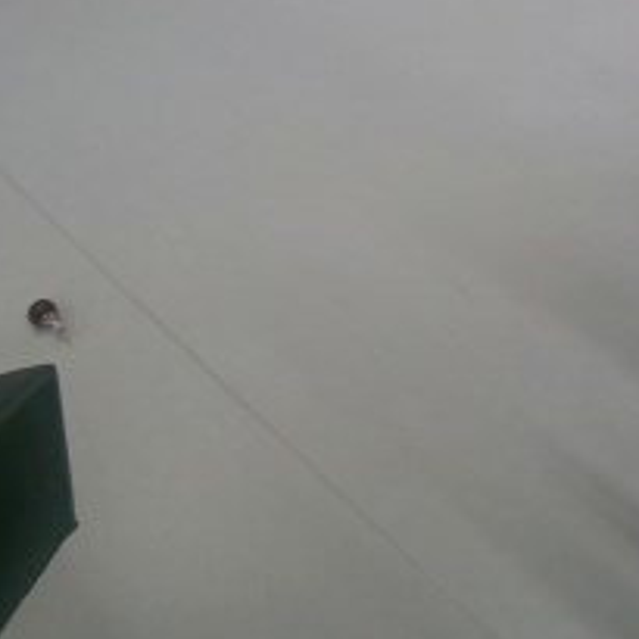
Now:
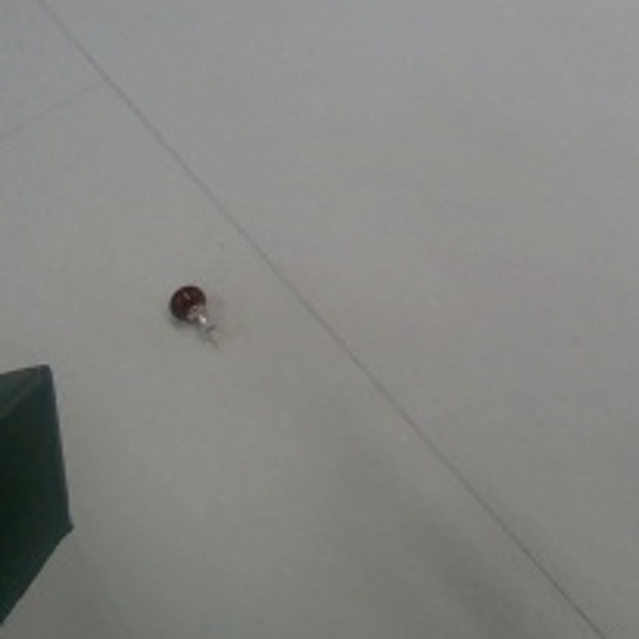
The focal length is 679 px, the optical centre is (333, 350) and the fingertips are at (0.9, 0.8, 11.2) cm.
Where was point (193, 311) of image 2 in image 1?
[46, 318]
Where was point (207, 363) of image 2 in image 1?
[63, 359]
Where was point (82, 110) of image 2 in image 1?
out of view
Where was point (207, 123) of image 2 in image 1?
[53, 169]
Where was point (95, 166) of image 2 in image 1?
out of view
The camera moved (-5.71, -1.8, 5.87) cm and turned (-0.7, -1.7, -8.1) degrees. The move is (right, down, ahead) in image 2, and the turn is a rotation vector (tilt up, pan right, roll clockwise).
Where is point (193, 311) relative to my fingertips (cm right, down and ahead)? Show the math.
Same point in image 1: (46, 318)
Lens distortion: small
Corrected for the turn = (46, 318) rotated by (0.7, 1.7, 8.1) degrees = (77, 272)
Disparity in x = 77 − 193 = -116 px
Pixels from centre = 77 − 333 = -256 px
Depth = (focal length × move right − pixels from centre × move ahead) ÷ disparity = (679 × (-5.71) − (-256) × 5.87) ÷ (-116) = (-3877.09 − (-1502.72)) ÷ (-116) = -2374.37 ÷ (-116) = 20.5 cm
Right of the camera = (x − centre x) × depth ÷ focal length = (193 − 333) × 20.5 ÷ 679 = -4.2 cm
Down from the camera = (y − centre y) × depth ÷ focal length = (311 − 350) × 20.5 ÷ 679 = -1.2 cm
Offset = (right, down, depth) − fingertips = (-4.2, -1.2, 20.5) − (0.9, 0.8, 11.2) = (-5.1, -2.0, 9.3) cm
Would closing now pinch that exact spot? no
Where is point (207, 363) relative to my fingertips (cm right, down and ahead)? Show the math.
Same point in image 1: (63, 359)
Lens distortion: small
Corrected for the turn = (63, 359) rotated by (0.7, 1.7, 8.1) degrees = (88, 314)
Disparity in x = 88 − 207 = -119 px
Pixels from centre = 88 − 333 = -245 px
Depth = (focal length × move right − pixels from centre × move ahead) ÷ disparity = (679 × (-5.71) − (-245) × 5.87) ÷ (-119) = (-3877.09 − (-1438.15)) ÷ (-119) = -2438.94 ÷ (-119) = 20.5 cm
Right of the camera = (x − centre x) × depth ÷ focal length = (207 − 333) × 20.5 ÷ 679 = -3.8 cm
Down from the camera = (y − centre y) × depth ÷ focal length = (363 − 350) × 20.5 ÷ 679 = 0.4 cm
Offset = (right, down, depth) − fingertips = (-3.8, 0.4, 20.5) − (0.9, 0.8, 11.2) = (-4.7, -0.4, 9.3) cm
Would closing now pinch that exact spot? no
